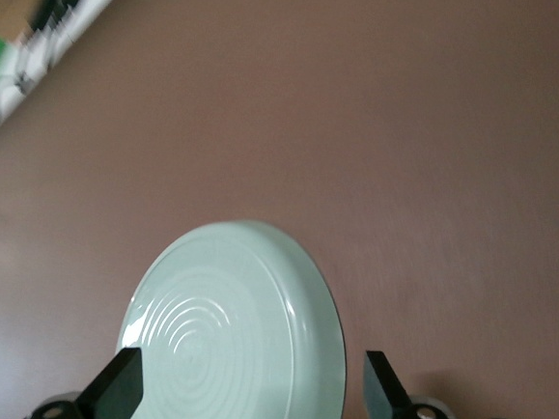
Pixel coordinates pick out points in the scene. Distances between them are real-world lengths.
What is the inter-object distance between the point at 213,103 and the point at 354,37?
0.419 ft

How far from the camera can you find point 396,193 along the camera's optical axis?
192 millimetres

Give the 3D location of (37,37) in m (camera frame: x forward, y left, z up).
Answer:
(0.766, 0.498, 0.354)

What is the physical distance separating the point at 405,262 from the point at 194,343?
14.3cm

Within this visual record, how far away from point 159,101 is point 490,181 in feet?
1.012

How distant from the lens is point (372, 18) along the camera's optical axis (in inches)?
9.28

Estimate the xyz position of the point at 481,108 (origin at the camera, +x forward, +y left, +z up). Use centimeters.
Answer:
(17.9, -9.6, 4.8)

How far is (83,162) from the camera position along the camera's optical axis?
438mm

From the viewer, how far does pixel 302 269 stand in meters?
0.210

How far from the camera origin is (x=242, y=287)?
0.226 metres

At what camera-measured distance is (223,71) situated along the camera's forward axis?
31.7cm

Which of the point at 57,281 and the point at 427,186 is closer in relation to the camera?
the point at 427,186

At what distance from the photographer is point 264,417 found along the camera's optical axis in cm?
19.4

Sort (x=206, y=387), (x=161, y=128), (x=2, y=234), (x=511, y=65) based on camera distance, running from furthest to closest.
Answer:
(x=2, y=234) > (x=161, y=128) > (x=206, y=387) > (x=511, y=65)

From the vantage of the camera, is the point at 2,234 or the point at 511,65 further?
the point at 2,234

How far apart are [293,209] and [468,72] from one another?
0.387 ft

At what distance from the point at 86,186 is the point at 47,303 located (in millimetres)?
131

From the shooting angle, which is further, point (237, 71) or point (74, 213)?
point (74, 213)

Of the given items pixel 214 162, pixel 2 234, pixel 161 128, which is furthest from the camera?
pixel 2 234

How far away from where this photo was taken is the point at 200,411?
22.0 centimetres

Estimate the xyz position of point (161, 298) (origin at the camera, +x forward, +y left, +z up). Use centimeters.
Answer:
(26.9, 8.5, -6.5)

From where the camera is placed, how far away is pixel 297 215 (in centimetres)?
22.6

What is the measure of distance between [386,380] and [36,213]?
0.509 metres
